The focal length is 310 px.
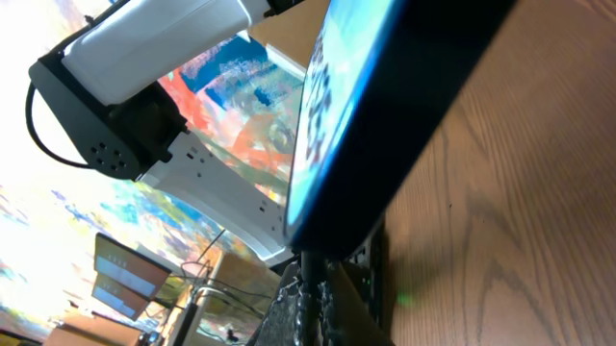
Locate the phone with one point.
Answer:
[404, 106]

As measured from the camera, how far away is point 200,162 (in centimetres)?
34.8

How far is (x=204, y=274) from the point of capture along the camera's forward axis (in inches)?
63.89

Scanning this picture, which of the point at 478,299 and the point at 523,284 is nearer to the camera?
the point at 523,284

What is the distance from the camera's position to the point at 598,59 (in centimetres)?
35.0

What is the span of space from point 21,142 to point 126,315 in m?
1.411

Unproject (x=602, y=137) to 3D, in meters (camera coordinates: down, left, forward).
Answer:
(-0.033, -0.290, 0.303)

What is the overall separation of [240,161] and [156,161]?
32.97 inches

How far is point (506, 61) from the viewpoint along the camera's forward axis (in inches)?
18.99

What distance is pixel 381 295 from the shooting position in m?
0.450

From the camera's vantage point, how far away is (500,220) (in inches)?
13.86

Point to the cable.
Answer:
(313, 287)

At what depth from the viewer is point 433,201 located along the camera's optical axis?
0.464m

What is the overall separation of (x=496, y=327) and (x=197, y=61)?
913 mm

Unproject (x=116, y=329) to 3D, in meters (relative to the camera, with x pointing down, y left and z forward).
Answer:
(1.448, 1.728, 2.838)

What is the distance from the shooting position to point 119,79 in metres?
0.252

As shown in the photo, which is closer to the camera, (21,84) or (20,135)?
(21,84)

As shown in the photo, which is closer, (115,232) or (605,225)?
(605,225)

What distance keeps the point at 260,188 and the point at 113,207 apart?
868 millimetres
